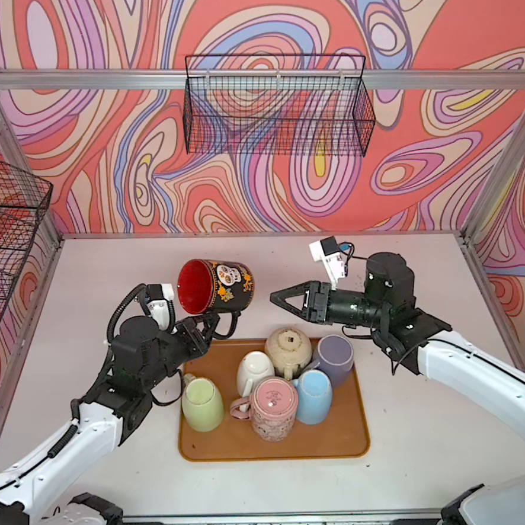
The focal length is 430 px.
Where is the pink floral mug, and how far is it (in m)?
(272, 402), 0.798 m
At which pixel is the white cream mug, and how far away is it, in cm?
(251, 368), 85.3 cm
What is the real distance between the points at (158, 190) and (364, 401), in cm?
72.9
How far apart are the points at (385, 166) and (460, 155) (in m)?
0.18
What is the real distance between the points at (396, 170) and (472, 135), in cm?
18.5
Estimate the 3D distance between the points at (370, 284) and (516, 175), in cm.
69.6
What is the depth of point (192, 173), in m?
1.12
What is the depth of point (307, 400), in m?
0.82
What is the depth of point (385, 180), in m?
1.15
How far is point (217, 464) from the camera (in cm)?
85.8
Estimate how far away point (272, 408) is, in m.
0.79
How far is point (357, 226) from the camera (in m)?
1.27
